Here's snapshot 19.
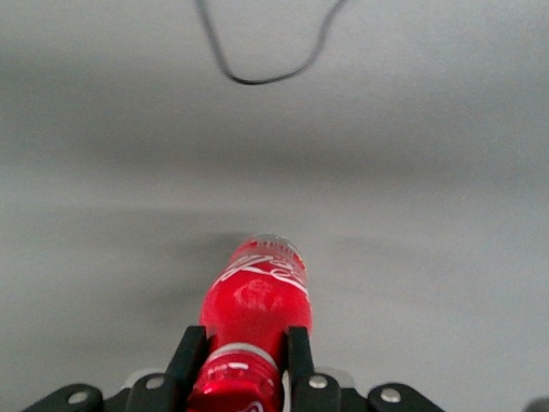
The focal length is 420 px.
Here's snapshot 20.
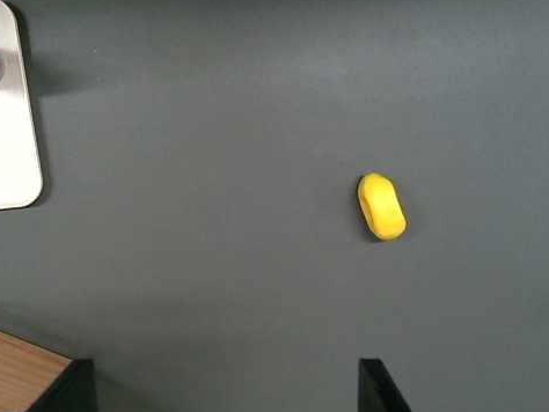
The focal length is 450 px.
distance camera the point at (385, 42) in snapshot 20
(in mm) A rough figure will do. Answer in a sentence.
The depth is 563 millimeters.
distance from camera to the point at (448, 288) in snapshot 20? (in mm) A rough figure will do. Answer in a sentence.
It's 602 millimeters away.
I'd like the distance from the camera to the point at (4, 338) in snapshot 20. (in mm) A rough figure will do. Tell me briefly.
About 564 millimeters.
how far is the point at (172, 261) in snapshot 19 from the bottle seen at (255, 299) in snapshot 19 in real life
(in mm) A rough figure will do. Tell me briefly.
Close to 238 millimeters.
